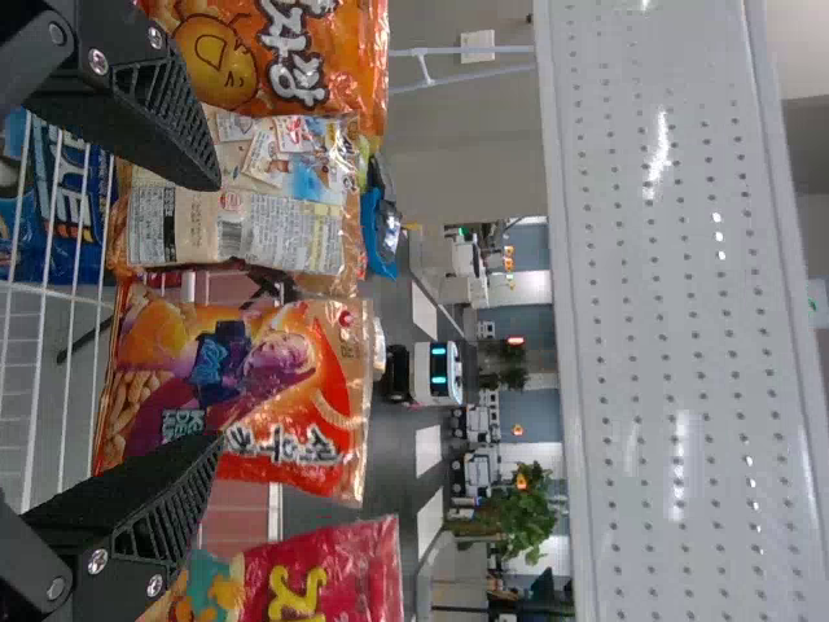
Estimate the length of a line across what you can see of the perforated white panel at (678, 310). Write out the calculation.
Real span ≈ 18.5 cm
Endpoints: (556, 319), (804, 302)
Span in the image = √((804 − 556)² + (319 − 302)²) = 249 px
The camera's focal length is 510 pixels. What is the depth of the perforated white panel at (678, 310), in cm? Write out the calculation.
Distance = focal length × real span ÷ span in the image = 510 × 18.5 ÷ 249 = 37.9 cm
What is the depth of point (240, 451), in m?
0.362
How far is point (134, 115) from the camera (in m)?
0.113
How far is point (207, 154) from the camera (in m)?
0.149
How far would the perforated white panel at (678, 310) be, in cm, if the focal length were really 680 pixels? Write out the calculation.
Distance = focal length × real span ÷ span in the image = 680 × 18.5 ÷ 249 = 50.5 cm
